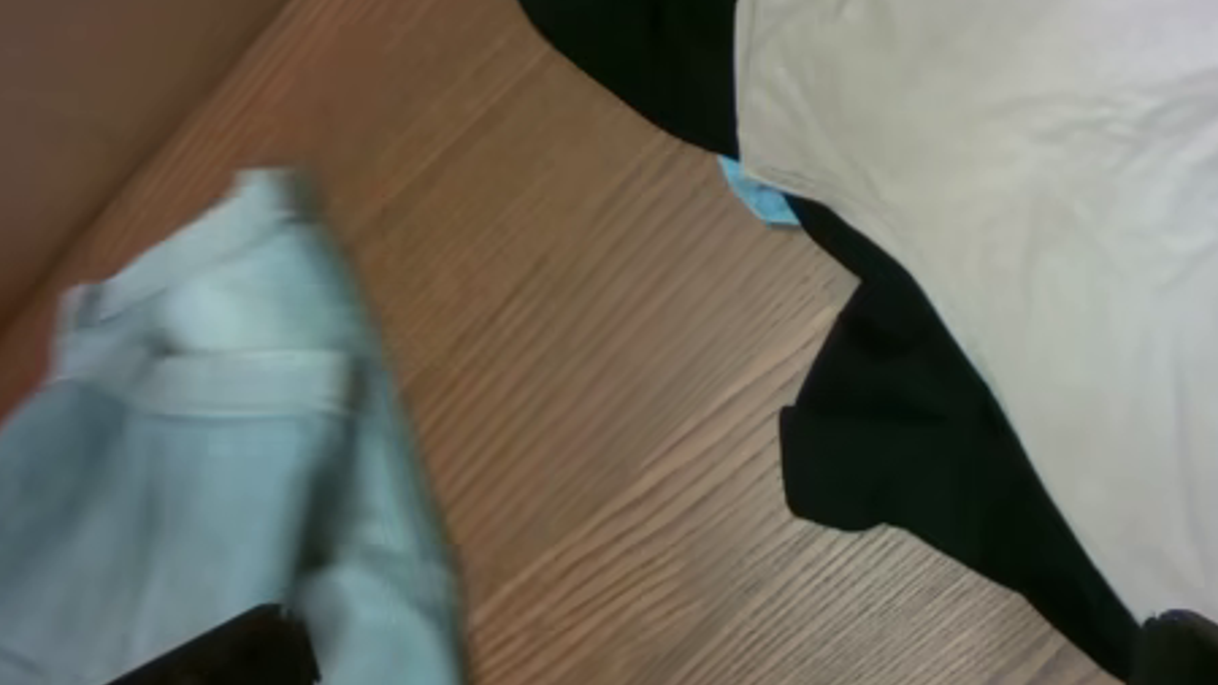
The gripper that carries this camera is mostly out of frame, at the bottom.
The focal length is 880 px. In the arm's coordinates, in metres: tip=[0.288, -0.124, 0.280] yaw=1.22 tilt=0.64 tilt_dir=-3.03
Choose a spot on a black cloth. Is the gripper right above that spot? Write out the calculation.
Black cloth: at (905, 458)
Spot straight below the gripper: (940, 514)
Offset right in the picture ≈ -0.012 m
Offset up in the picture ≈ 0.022 m
Picture right, in the arm's axes = (cos(yaw), sin(yaw)) = (cos(1.22), sin(1.22)) = (0.344, 0.939)
Picture up, in the arm's axes = (-sin(yaw), cos(yaw)) = (-0.939, 0.344)
Move = offset right × picture right + offset up × picture up = -0.012 × (0.344, 0.939) + 0.022 × (-0.939, 0.344) = (-0.025, -0.004) m
New position = tip + move = (0.288, -0.124) + (-0.025, -0.004) = (0.263, -0.128) m
Distance to move = √((-0.025)² + (-0.004)²) = 0.025 m
Lined up (within 0.02 m)? 0.025 ≥ 0.02, so no
